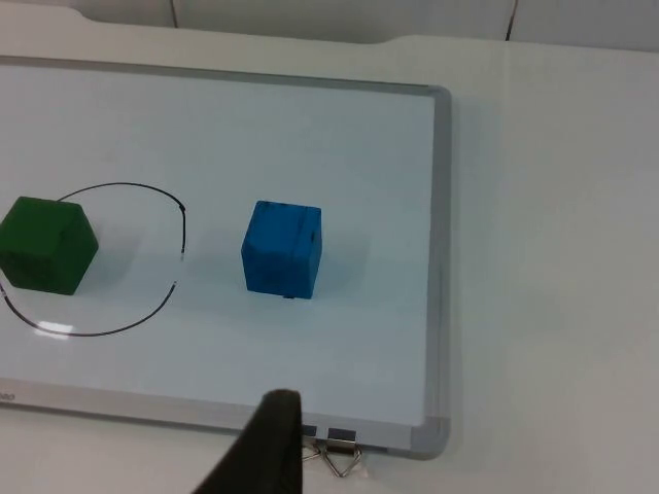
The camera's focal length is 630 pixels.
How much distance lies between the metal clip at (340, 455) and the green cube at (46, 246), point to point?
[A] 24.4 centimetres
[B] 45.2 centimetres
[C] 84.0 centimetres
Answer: A
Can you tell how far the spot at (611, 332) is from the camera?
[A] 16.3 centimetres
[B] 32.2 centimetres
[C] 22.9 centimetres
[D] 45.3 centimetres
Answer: D
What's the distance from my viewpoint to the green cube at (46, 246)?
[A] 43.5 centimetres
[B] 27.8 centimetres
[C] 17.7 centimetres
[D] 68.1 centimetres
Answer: A
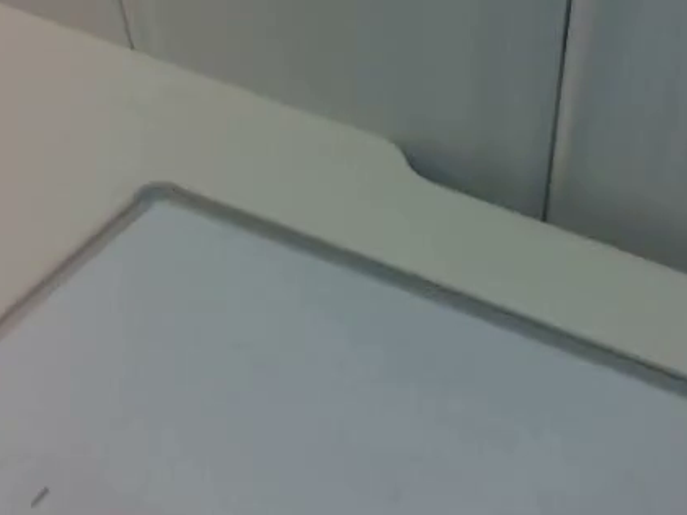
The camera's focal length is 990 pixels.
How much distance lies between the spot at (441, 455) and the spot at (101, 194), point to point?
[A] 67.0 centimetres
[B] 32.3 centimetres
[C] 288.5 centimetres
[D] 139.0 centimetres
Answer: B
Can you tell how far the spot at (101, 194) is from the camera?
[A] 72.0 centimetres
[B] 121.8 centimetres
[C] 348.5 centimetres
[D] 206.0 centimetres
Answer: A
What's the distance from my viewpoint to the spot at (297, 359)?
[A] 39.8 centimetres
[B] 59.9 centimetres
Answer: B
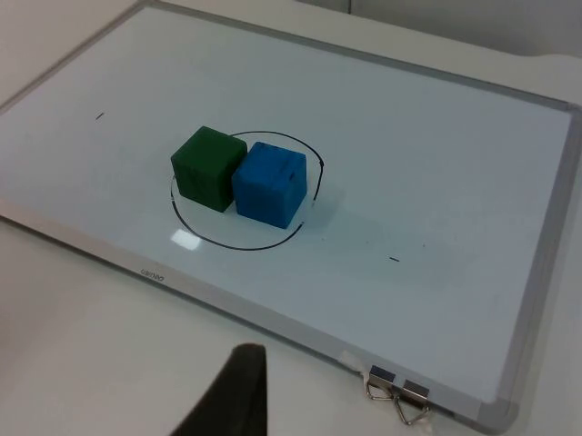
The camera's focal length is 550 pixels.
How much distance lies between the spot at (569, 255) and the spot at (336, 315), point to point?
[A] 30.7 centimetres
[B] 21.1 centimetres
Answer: B
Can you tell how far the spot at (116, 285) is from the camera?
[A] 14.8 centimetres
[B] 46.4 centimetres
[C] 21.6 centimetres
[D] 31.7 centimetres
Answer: B
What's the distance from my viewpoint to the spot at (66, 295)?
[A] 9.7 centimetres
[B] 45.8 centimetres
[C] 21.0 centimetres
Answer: B
